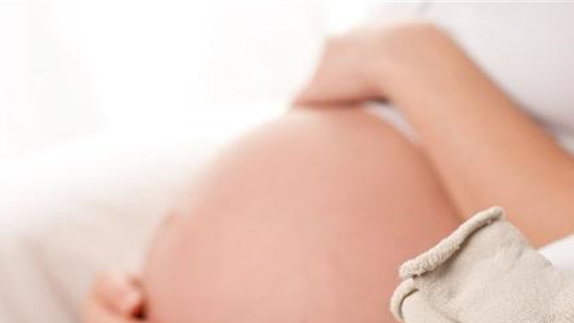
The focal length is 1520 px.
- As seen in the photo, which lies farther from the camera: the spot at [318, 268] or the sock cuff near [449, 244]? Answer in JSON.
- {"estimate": "spot at [318, 268]"}
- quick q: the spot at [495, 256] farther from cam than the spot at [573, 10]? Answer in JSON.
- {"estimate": false}
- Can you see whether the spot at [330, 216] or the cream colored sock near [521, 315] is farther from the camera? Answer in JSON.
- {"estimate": "spot at [330, 216]"}
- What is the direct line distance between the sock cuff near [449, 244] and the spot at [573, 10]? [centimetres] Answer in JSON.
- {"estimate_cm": 17.7}
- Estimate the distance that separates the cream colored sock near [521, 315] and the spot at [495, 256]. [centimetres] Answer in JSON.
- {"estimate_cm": 3.2}
